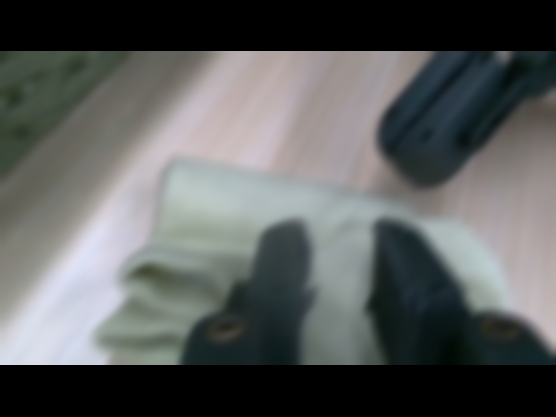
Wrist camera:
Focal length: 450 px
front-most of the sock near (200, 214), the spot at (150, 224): The sock near (200, 214)
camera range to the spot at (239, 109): 17 cm
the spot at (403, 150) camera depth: 13 cm
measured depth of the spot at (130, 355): 10 cm
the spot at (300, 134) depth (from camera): 17 cm
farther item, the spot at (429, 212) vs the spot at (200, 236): The spot at (429, 212)
